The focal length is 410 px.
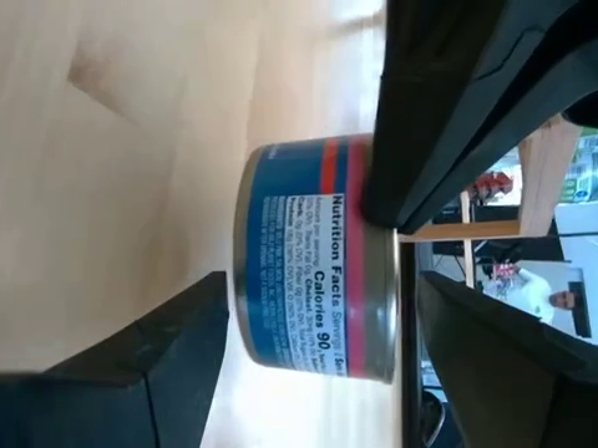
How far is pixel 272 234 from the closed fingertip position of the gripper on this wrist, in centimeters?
2.3

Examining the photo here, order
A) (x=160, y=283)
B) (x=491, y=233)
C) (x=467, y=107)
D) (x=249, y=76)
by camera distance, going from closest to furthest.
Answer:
1. (x=467, y=107)
2. (x=160, y=283)
3. (x=249, y=76)
4. (x=491, y=233)

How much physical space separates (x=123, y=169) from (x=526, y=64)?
0.403 ft

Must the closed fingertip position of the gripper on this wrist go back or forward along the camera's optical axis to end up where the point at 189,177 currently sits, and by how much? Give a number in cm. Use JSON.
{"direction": "forward", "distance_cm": 5.7}

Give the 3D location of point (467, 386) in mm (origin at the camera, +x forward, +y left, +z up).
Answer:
(89, -37, -36)

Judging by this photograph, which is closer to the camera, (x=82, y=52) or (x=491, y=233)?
(x=82, y=52)

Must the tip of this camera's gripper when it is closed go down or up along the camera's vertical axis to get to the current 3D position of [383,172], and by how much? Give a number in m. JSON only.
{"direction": "up", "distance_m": 0.032}

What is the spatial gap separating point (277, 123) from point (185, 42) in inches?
3.19

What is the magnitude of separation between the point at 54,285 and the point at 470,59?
0.398ft

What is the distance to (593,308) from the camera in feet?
10.31

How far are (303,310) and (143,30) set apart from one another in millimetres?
118

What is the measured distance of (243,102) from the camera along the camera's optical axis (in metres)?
0.21

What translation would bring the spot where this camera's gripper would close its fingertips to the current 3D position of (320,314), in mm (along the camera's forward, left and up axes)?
(3, 3, -7)

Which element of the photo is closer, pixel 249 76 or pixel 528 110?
pixel 528 110

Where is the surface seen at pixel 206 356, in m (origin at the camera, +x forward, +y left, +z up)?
(0.084, 0.020, -0.028)

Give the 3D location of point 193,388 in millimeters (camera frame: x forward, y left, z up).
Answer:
(78, 20, -32)

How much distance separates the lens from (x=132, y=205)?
0.455 feet

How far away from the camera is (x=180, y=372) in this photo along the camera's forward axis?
0.07 m

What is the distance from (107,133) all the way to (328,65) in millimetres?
238

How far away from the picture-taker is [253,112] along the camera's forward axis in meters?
0.22

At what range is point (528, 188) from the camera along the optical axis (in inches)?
13.94

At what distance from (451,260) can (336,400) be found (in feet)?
10.67

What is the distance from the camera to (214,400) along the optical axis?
172 millimetres

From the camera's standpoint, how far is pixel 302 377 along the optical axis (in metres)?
0.25

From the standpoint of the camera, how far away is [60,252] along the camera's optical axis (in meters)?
0.11

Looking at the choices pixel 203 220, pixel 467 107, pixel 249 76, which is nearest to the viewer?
pixel 467 107

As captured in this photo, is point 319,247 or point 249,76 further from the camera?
point 249,76
